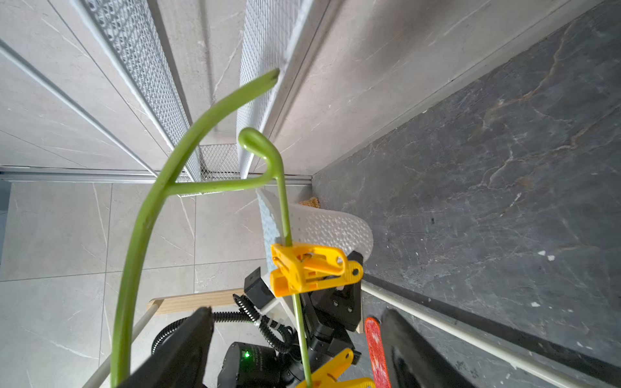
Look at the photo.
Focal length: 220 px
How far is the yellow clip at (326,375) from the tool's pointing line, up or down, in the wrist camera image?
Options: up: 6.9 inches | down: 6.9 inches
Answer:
down: 6.9 inches
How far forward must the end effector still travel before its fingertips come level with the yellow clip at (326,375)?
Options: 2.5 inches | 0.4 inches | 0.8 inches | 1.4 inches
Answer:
2.5 inches
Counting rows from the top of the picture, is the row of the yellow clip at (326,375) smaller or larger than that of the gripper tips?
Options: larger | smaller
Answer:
larger
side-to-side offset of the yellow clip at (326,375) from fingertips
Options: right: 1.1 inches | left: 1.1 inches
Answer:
right: 1.1 inches
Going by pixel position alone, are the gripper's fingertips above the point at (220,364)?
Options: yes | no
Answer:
yes
